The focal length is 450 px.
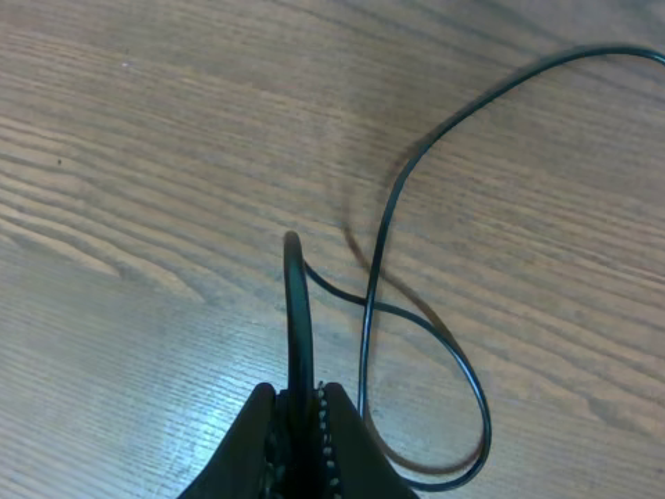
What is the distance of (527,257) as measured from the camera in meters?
0.279

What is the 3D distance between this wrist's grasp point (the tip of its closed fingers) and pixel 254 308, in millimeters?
192

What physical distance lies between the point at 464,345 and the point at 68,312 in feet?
0.837

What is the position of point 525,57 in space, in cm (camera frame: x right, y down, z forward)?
(11.7, -11.7, 28.2)

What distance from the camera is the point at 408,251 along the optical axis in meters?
0.281

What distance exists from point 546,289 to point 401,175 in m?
0.110

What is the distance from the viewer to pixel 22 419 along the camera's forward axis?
0.933 ft

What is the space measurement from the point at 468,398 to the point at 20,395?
0.292 m

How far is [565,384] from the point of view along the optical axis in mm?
277

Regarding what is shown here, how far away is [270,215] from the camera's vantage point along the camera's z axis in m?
0.283

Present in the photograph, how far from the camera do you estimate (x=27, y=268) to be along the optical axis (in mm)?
286

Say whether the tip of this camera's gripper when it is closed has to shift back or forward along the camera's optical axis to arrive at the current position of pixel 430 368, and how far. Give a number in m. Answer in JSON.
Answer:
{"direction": "forward", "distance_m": 0.184}

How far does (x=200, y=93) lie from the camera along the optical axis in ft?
0.940

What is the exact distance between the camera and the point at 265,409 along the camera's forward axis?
0.078 metres

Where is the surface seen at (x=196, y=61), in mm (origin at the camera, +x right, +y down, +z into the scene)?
(-89, -123, 287)

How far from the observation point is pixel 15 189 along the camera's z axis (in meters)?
0.288

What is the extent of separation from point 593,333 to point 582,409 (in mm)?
46

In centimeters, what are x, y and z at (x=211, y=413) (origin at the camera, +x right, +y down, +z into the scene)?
(-7.8, 10.5, 28.1)

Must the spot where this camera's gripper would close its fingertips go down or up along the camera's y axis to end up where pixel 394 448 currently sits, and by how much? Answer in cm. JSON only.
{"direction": "down", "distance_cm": 8.8}

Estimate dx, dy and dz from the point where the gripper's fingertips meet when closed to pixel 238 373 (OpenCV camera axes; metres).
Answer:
(-0.052, 0.045, 0.186)

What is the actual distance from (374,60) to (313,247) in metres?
0.123

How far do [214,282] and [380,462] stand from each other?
9.20 inches
